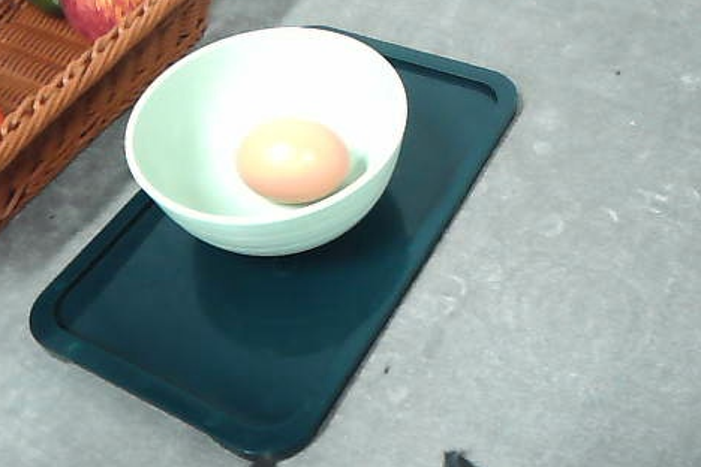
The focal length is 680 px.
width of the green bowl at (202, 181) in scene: 0.127 m
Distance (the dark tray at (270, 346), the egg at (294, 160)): 0.092 m
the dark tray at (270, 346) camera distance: 0.319 m
